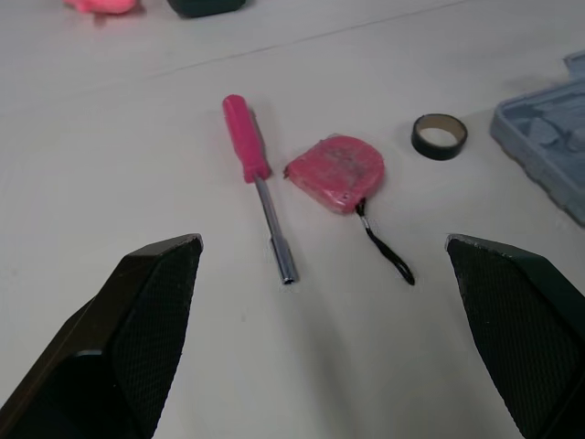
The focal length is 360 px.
(1) Guess how far the spot at (293,339) is from the lens.
Solution: Maybe 0.202 m.
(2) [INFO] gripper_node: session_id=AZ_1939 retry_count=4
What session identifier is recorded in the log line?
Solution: The recorded session identifier is AZ_1939.
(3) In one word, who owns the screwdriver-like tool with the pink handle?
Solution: Unknown
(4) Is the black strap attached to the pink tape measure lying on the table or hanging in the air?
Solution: The strap is lying on the table.
(5) Work out how far the spot at (465,136) is from the camera's viewpoint.
Solution: The spot at (465,136) sits about 0.271 m away.
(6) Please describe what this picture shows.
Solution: A pink-handled tool with a metal shaft, a pink tape measure with a black strap, and a dark ring-shaped roll lie on a pale surface between two black gripper fingers, with a blue-grey plastic container at the right and other items partly visible at the top.
(7) How far into the scene is the tape measure at (337,172), counting from the camera?
Solution: Its depth is about 0.252 m.
